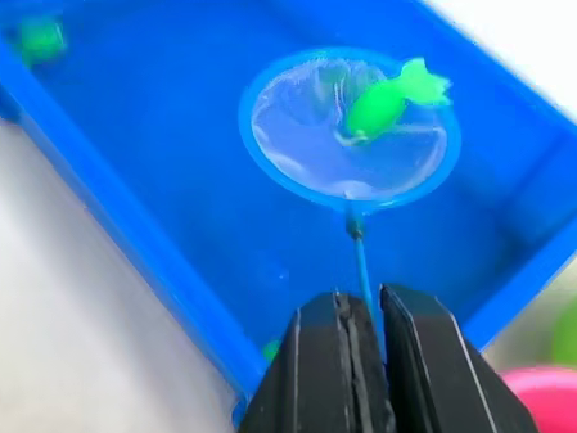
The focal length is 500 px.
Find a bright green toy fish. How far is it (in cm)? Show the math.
Location: (377, 109)
Opposite edges: (344, 121), (440, 77)
Size in the image = sqrt((440 - 344)^2 + (121 - 77)^2) = 106 px
Actual size ≈ 4.3 cm
Distance from the camera = focal length * actual size / size in the image = 500 * 4.3 / 106 = 20.3 cm
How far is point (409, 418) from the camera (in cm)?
6.4
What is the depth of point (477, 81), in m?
0.246
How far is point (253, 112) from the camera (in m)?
0.176
